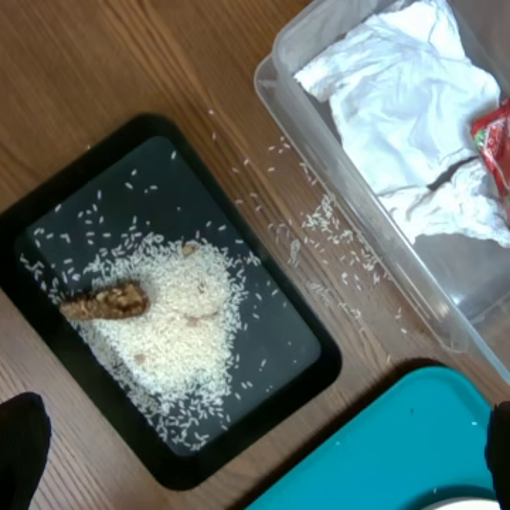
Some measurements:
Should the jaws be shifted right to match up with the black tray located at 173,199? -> no
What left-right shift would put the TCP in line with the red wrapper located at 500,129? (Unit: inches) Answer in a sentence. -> Lining my fingers up with the red wrapper located at 500,129 takes a sideways move of 7 in to the right.
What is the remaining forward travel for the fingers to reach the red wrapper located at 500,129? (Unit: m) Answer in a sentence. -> Looking down the gripper's axis, the fingertips are behind the red wrapper located at 500,129 by 0.32 m.
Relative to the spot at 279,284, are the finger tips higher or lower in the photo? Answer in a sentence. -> The finger tips are lower in the photo.
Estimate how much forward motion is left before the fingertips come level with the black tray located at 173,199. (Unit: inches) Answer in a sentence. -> The fingertips would draw even with the black tray located at 173,199 after a forward move of 12 in.
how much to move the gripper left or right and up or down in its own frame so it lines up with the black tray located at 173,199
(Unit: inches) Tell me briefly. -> It's 3 in to the left and 2 in down.
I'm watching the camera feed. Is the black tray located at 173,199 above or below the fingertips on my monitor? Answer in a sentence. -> In the camera image, the black tray located at 173,199 is above the fingertips.
